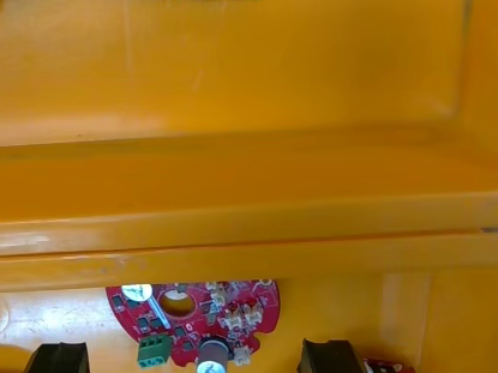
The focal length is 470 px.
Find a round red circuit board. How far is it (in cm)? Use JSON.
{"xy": [233, 312], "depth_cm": 24.5}
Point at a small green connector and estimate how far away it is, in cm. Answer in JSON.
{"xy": [153, 350], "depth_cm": 25.1}
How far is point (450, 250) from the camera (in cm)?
17.5
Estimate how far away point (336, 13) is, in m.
0.21
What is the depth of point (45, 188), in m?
0.19
